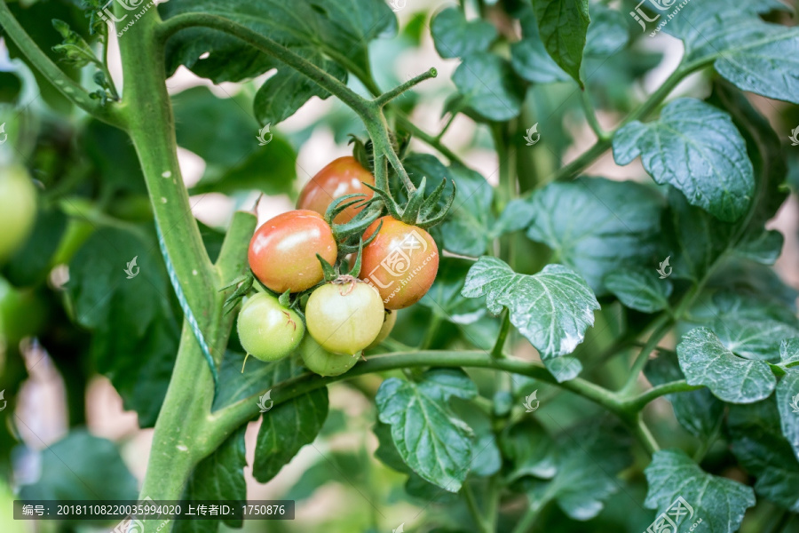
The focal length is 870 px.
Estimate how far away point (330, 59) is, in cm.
38.0
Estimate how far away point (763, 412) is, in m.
0.38
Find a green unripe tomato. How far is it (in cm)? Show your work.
Position in the image: (344, 315)
Endpoints: (308, 324), (382, 306)
Span in the image = √((382 - 308)² + (324 - 306)²) = 76 px
Actual span ≈ 2.6 cm
Distance = focal length × actual span / span in the image = 870 × 2.6 / 76 = 29.8 cm
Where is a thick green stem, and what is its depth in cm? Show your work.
Position in the image: (407, 361)
Endpoints: (211, 417), (605, 389)
Span in the image = √((605 - 211)² + (417 - 389)²) = 395 px
Actual span ≈ 15.4 cm
Distance = focal length × actual span / span in the image = 870 × 15.4 / 395 = 33.9 cm
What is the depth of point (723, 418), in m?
0.39
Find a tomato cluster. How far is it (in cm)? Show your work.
Position in the image: (331, 296)
Endpoints: (264, 360), (388, 216)
Span in the image = √((388 - 264)² + (360 - 216)²) = 190 px
Actual span ≈ 6.5 cm
Distance = focal length × actual span / span in the image = 870 × 6.5 / 190 = 29.8 cm
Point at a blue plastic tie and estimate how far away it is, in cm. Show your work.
Position in the image: (187, 307)
Endpoints: (155, 220), (214, 394)
Span in the image = √((214 - 155)² + (394 - 220)²) = 184 px
Actual span ≈ 6.8 cm
Distance = focal length × actual span / span in the image = 870 × 6.8 / 184 = 32.2 cm
